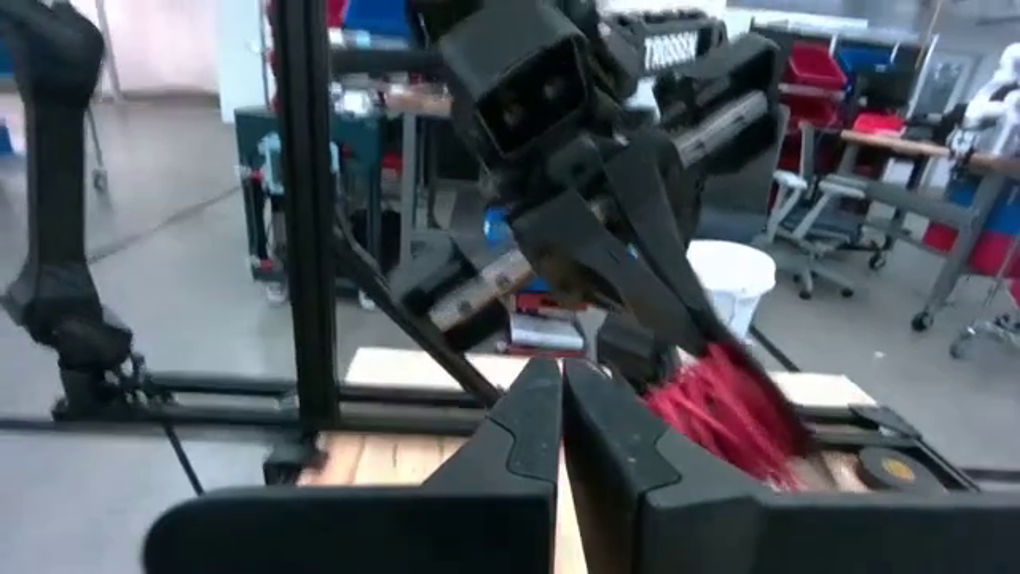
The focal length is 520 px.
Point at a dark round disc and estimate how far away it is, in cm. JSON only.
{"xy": [890, 471], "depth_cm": 58.2}
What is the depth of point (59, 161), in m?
0.496
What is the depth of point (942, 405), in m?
2.194
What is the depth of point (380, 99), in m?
2.169
